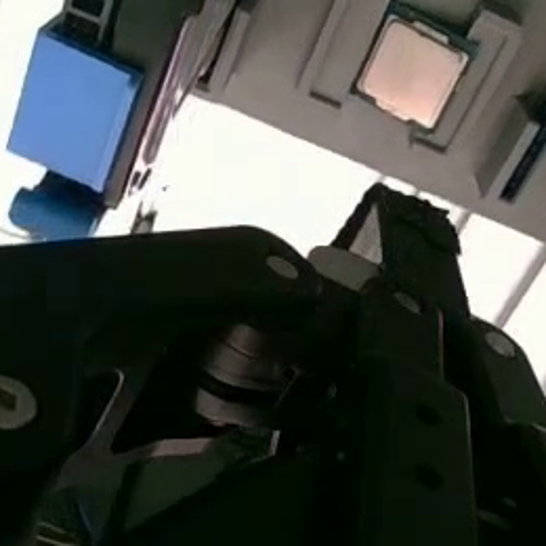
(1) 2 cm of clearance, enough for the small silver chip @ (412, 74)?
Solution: Nope
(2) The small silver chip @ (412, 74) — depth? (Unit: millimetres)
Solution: Roughly 299 mm
